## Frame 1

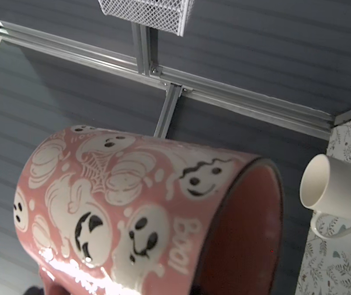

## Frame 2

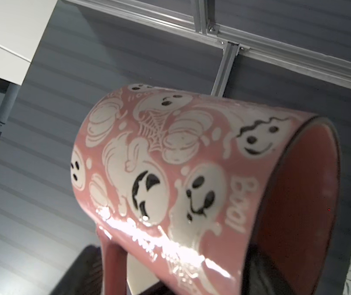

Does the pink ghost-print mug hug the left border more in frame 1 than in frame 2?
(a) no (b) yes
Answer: b
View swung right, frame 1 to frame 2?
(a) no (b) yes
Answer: a
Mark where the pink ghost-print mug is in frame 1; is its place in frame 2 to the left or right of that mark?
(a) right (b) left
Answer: a
